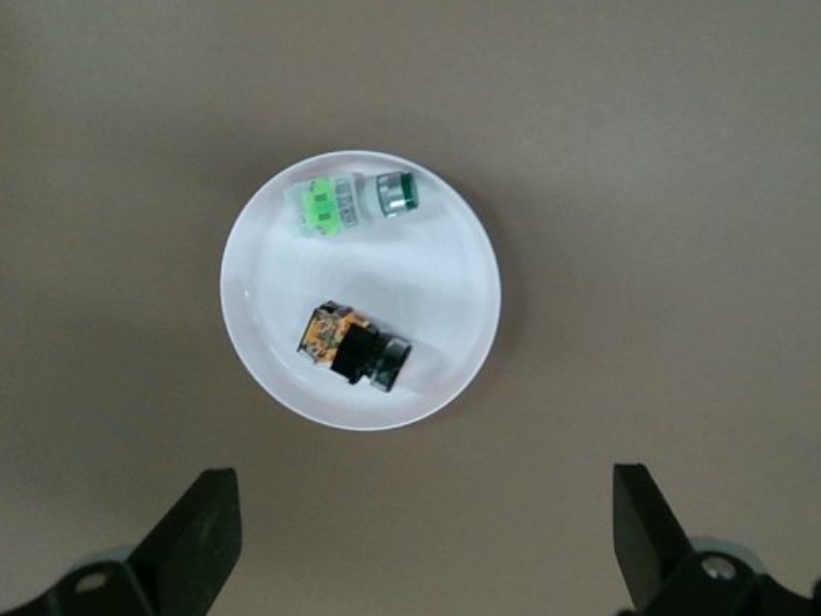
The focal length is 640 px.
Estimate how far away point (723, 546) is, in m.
0.430
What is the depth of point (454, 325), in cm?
42.2
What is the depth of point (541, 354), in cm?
42.3
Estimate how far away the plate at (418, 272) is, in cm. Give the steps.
True size ≈ 18.4 cm
Edge pixels: (260, 190), (460, 390)
Size in the image = √((460 − 260)² + (390 − 190)²) = 283 px
Distance = focal length × true size / size in the image = 640 × 18.4 / 283 = 41.6 cm
